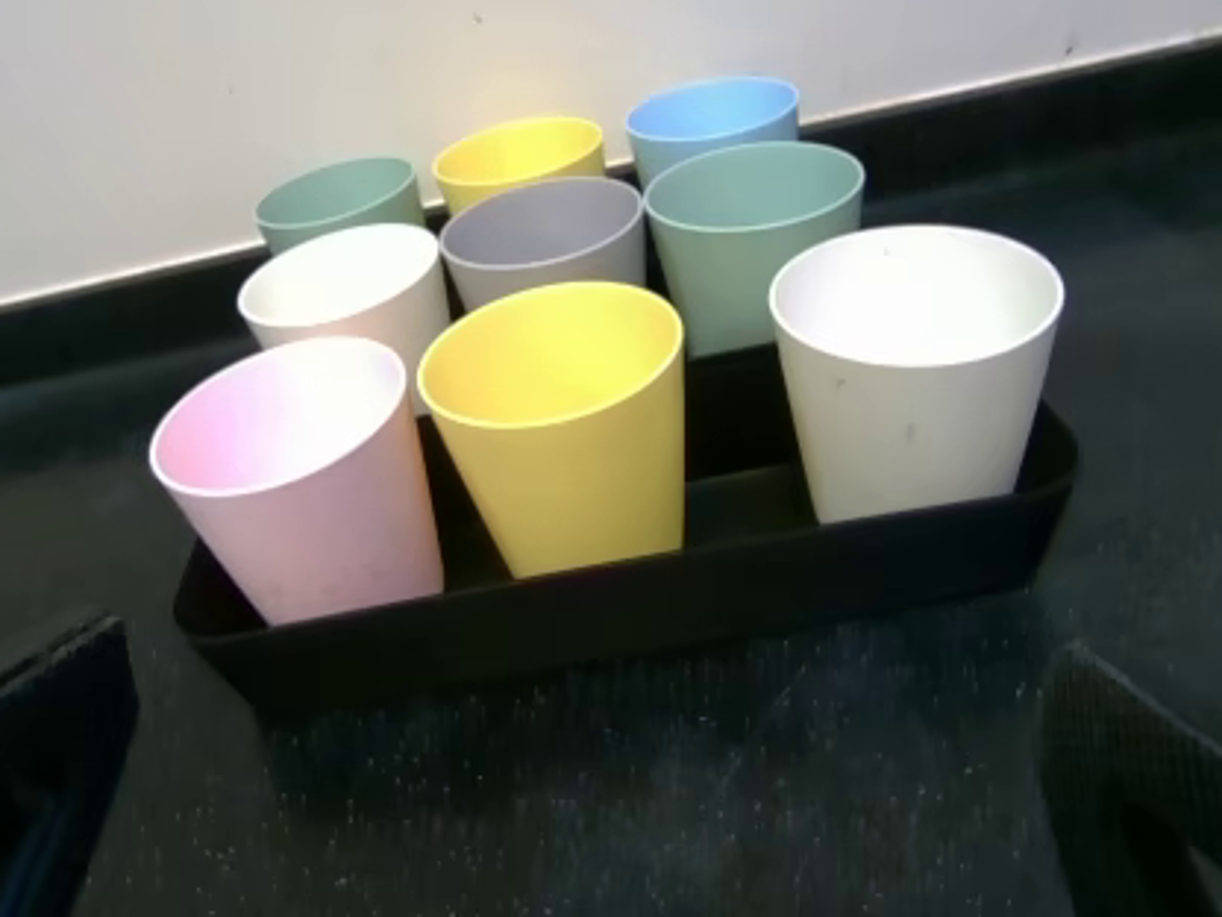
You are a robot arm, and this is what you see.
For a robot that picked up the white cup seen at (917, 310), which way would it carry it to reach the yellow cup seen at (550, 383), left or right in the frame? Answer in JSON.
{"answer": "left"}
Fingers open to 0.031m. Is the pink cup seen at (283, 445) too wide for them? Answer in JSON.
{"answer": true}
In the camera view, which way is the black tray seen at (774, 568) from the yellow cup seen at (550, 383): left or right? Answer in JSON.
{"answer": "right"}
If someone slid the white cup seen at (917, 310) over to the black tray seen at (774, 568), would it travel up or down in the frame? Answer in JSON.
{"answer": "down"}
